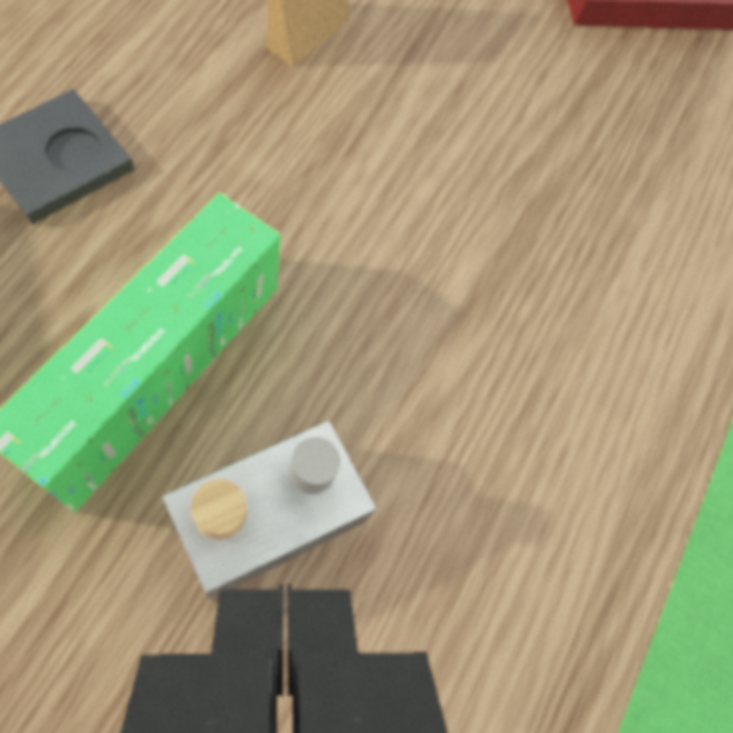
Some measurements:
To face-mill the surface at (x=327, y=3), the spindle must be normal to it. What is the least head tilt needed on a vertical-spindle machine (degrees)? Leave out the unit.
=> 73
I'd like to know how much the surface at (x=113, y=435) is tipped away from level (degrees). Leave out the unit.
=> 90
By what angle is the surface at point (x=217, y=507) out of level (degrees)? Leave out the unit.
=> 0
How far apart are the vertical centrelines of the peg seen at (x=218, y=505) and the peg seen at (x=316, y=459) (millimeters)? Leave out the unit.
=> 44
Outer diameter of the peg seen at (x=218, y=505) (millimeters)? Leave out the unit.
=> 23
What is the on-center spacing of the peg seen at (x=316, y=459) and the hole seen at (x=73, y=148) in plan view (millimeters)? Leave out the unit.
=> 233
